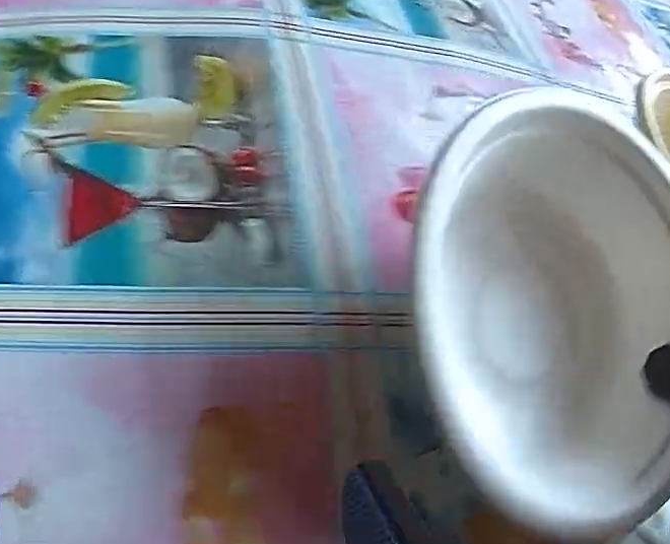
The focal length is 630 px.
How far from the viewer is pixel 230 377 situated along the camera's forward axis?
0.182 metres

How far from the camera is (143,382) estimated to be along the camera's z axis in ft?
0.567

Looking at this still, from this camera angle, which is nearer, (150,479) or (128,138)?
(150,479)

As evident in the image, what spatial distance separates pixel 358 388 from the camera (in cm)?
19.4

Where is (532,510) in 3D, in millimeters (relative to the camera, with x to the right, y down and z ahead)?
(53, 58, 147)

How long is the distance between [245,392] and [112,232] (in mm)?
68

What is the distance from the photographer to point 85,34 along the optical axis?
239 mm

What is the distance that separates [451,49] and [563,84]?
2.88 inches

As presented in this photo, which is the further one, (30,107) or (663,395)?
(30,107)

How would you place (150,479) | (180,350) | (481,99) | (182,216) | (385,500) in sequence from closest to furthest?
1. (385,500)
2. (150,479)
3. (180,350)
4. (182,216)
5. (481,99)

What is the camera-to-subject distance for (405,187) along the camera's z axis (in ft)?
0.794

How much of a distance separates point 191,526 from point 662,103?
295 mm

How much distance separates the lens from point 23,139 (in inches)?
7.98

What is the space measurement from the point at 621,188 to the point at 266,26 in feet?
0.549

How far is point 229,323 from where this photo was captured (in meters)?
0.191

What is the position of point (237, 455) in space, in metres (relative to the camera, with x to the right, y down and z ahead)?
(-0.027, 0.052, 0.171)

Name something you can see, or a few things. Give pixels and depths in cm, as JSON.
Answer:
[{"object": "white bowl", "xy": [564, 313], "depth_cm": 21.1}]

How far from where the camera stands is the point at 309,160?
234 millimetres
